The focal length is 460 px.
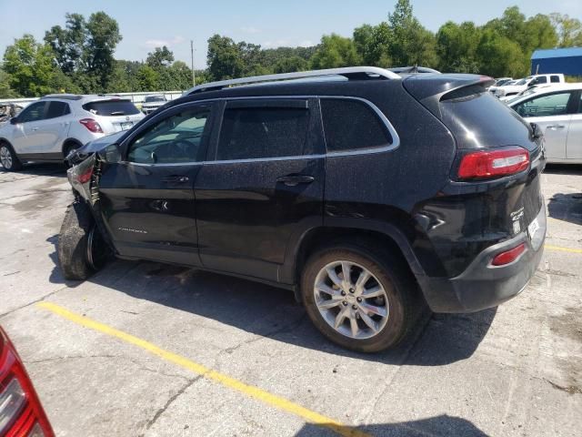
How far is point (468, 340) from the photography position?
10.8 feet

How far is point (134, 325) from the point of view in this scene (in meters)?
3.81

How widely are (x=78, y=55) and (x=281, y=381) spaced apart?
7868cm

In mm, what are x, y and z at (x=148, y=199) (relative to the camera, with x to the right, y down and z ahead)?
(-1249, -164, 4012)

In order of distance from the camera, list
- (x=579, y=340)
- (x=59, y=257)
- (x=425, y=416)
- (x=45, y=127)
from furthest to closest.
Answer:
1. (x=45, y=127)
2. (x=59, y=257)
3. (x=579, y=340)
4. (x=425, y=416)

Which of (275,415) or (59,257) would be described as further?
(59,257)

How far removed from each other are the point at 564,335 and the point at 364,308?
1492mm

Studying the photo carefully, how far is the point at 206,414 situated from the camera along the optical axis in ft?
8.88

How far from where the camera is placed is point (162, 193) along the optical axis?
388cm

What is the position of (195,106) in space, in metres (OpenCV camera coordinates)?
(-0.80, -0.93, 3.81)

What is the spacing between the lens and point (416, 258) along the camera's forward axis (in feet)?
9.07

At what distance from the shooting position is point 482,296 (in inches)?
108

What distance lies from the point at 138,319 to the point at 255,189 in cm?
161

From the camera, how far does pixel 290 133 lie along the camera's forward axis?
323 centimetres

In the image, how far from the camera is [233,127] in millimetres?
3545

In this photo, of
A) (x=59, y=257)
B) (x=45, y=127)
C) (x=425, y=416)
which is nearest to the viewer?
(x=425, y=416)

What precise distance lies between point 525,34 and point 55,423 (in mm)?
74667

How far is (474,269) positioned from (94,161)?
3523 millimetres

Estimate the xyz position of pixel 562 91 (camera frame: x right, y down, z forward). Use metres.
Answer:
(4.99, -2.33, 8.40)

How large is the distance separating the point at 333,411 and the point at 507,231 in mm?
1473

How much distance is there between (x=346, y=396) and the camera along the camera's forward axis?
9.14ft

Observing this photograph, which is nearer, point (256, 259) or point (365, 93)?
point (365, 93)

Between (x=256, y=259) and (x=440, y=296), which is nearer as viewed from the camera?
(x=440, y=296)
